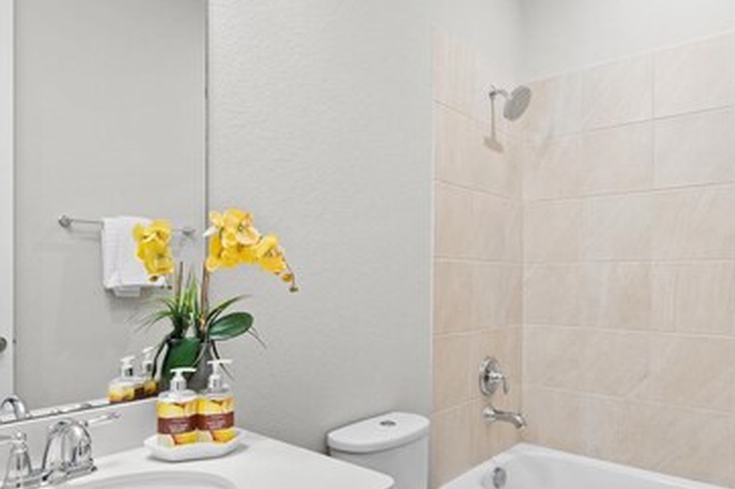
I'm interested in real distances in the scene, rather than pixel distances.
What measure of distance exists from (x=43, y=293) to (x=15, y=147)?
28 cm

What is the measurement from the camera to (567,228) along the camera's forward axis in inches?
95.7

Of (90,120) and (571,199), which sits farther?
(571,199)

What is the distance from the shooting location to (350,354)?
1699 millimetres

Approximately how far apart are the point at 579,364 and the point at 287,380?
56.8 inches

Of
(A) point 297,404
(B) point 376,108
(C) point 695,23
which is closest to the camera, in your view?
(A) point 297,404

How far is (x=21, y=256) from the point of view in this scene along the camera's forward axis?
3.47 feet

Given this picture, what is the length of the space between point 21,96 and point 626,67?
2.16 meters

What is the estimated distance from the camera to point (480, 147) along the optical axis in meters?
2.31

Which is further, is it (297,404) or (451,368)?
(451,368)

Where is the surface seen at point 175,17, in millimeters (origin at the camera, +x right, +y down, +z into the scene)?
(-430, -510, 1296)

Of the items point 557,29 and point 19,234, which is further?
point 557,29

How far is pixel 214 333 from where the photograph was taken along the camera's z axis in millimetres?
1225

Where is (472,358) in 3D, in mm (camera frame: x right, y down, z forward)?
(427, 464, 2213)

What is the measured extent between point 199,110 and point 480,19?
149 cm

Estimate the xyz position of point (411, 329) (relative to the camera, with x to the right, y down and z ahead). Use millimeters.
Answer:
(157, 303, 1932)

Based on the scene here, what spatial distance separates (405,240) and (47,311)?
1.13 metres

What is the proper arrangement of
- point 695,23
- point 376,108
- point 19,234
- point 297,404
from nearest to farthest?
point 19,234 < point 297,404 < point 376,108 < point 695,23

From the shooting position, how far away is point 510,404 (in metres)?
2.44

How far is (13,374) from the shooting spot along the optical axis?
3.39 ft

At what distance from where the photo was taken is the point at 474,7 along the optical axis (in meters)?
2.32

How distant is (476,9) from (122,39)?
156 cm

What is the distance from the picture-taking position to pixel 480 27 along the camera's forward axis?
92.8 inches
